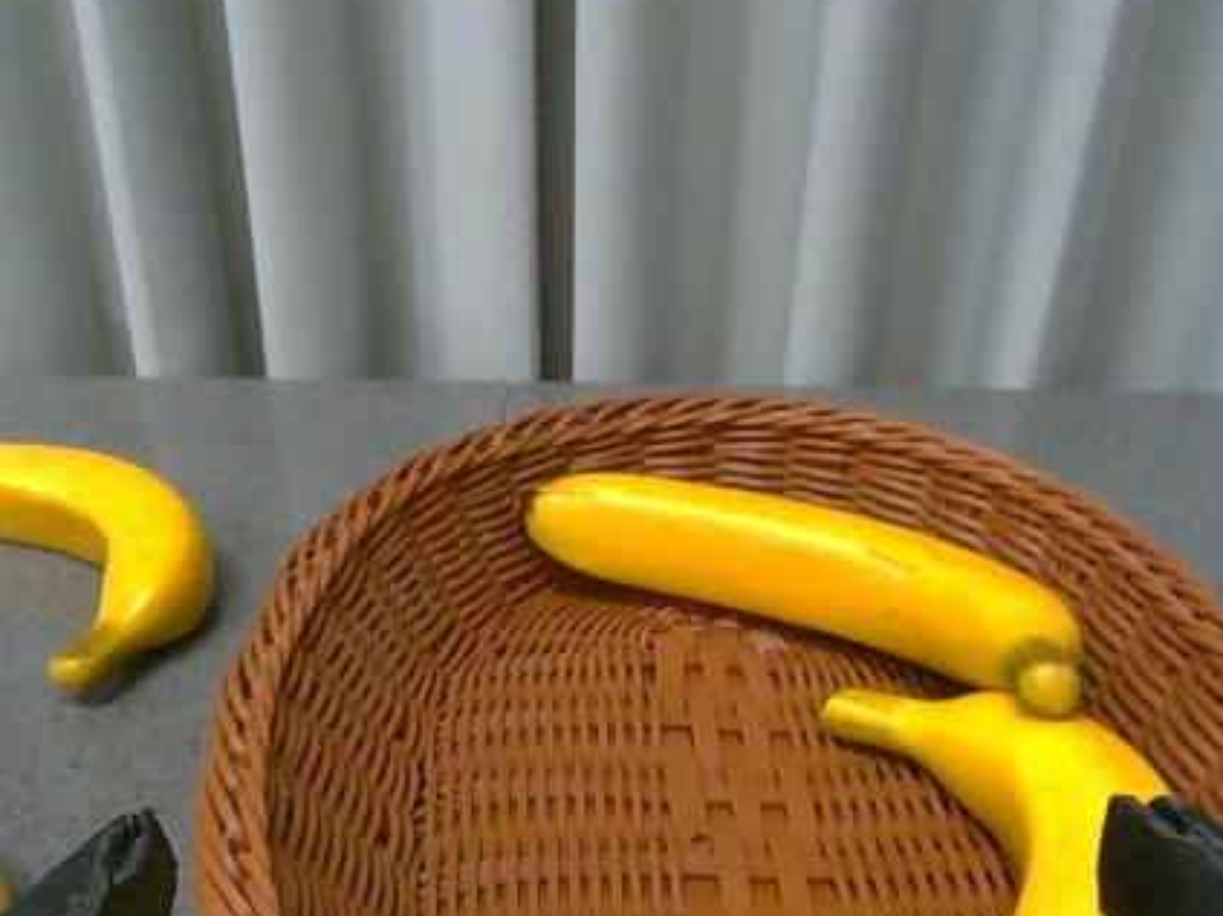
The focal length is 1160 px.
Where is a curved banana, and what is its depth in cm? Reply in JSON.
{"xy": [889, 588], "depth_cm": 35.3}
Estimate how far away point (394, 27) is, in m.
0.590
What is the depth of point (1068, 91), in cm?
56.5
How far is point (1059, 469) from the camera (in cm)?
54.4
